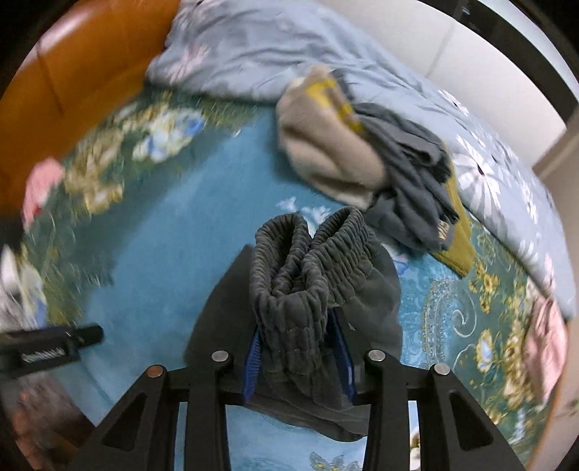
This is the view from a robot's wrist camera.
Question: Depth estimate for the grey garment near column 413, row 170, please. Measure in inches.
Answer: 11.6 inches

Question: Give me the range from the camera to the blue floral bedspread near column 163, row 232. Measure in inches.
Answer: 12.4 inches

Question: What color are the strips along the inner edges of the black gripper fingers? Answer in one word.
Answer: Blue

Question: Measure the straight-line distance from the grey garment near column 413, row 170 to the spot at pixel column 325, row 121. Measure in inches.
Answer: 6.3 inches

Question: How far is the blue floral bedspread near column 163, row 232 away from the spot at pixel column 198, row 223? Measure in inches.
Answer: 2.5 inches

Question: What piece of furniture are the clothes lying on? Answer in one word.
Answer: Bed

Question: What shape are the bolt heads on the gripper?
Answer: The bolt heads are round.

